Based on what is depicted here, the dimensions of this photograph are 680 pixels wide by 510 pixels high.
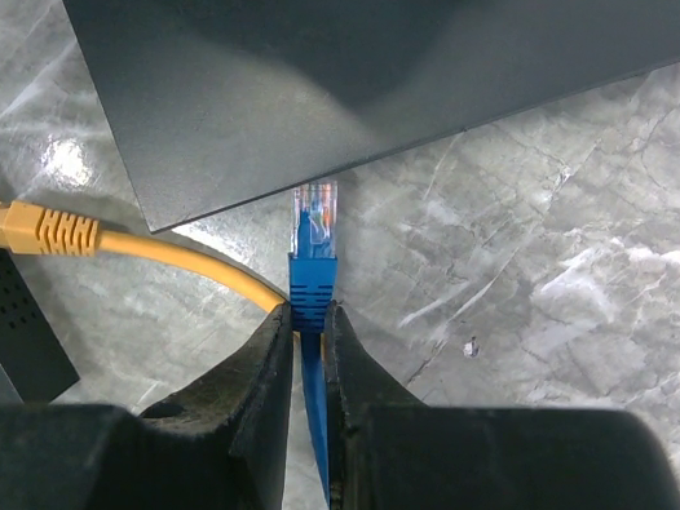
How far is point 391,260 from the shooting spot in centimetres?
15.3

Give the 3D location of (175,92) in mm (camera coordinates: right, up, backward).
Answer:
(-39, 39, -119)

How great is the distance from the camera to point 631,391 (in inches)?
6.20

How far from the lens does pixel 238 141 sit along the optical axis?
0.121 metres

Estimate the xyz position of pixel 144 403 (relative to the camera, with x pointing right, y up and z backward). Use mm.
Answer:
(-64, -48, -163)

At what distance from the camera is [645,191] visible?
14.7 centimetres

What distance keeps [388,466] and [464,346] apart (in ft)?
0.428

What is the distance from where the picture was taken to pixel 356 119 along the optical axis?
0.390ft

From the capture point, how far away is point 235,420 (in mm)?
68

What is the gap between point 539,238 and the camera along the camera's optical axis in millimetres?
150

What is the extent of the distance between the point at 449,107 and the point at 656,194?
73 millimetres

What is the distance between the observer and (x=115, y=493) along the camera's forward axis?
0.104ft

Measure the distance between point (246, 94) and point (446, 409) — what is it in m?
0.101

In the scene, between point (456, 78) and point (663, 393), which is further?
point (663, 393)

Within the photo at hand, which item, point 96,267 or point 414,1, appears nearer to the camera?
point 414,1

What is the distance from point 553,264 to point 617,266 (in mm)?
18

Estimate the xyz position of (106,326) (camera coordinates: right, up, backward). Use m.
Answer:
(-0.074, -0.023, -0.159)

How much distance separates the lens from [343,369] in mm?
93

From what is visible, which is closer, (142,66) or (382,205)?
(142,66)

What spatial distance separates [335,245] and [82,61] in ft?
0.300

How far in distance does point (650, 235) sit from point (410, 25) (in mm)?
94
